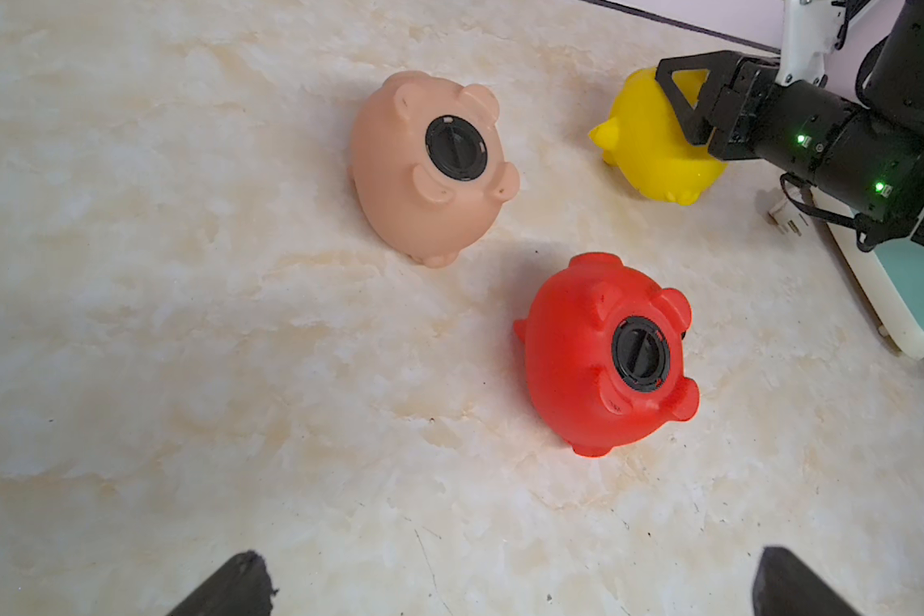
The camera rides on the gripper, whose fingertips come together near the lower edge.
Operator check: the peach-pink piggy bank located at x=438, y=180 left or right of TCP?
Hmm, left.
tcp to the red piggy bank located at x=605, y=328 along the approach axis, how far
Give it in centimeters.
Looks like 20.9 centimeters.
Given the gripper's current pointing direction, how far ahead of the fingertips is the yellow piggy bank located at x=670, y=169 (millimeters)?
386 millimeters more.
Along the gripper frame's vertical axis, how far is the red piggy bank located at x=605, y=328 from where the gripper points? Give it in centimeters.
Move 8.2 centimeters down.
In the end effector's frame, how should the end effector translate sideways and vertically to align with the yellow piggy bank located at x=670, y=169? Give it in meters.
It's 0.140 meters right and 0.045 meters down.
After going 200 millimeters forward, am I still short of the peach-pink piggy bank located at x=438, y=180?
Yes.
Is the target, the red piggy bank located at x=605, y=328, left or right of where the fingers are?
Right, I think.
